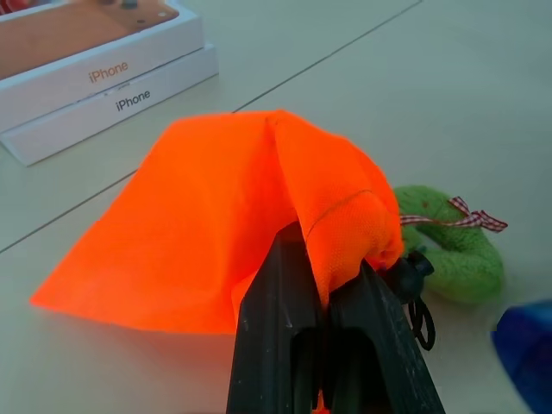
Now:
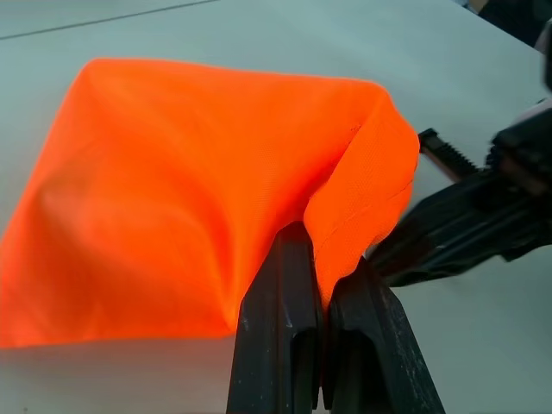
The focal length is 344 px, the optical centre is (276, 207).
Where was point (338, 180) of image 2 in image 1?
moved
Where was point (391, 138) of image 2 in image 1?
moved
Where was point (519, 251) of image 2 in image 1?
out of view
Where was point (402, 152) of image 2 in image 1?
moved
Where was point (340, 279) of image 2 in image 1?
on the gripper
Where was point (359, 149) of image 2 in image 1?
moved
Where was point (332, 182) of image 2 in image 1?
moved
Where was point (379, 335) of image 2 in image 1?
on the gripper
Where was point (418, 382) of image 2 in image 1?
on the gripper
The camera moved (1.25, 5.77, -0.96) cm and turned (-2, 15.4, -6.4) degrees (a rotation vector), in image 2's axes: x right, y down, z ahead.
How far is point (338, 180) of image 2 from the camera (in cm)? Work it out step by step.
In image 1: it moved, so can't triangulate
Depth by eye: about 7.5 cm
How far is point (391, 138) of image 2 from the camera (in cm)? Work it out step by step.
In image 1: it moved, so can't triangulate
Depth by eye: about 8.1 cm
